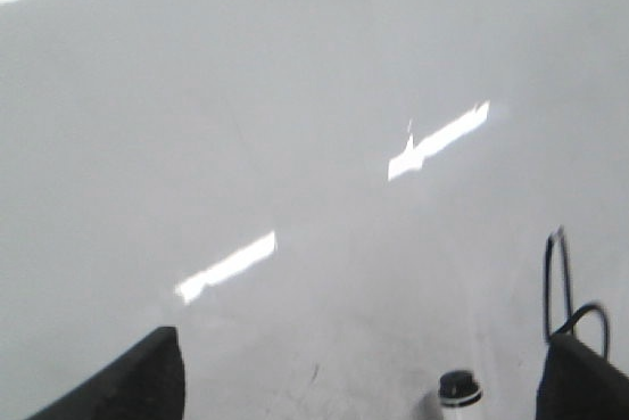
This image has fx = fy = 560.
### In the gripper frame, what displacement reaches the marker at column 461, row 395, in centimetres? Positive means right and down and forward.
+3.7, +6.6, +7.4

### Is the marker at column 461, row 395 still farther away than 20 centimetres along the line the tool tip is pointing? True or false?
False

